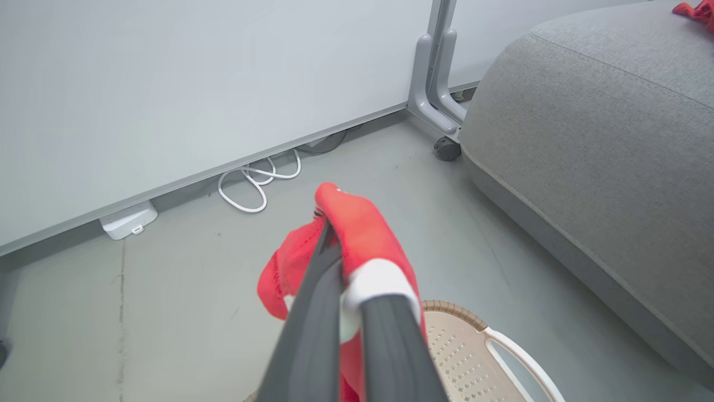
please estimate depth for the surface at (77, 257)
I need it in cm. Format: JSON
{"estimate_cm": 50.3}
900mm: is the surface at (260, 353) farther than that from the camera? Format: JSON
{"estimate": false}
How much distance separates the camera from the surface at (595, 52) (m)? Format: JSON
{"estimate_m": 0.324}
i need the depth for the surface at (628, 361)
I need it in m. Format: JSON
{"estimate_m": 0.386}
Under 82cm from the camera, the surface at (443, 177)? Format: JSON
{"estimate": true}
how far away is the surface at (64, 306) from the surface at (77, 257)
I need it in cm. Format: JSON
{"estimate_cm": 10.3}
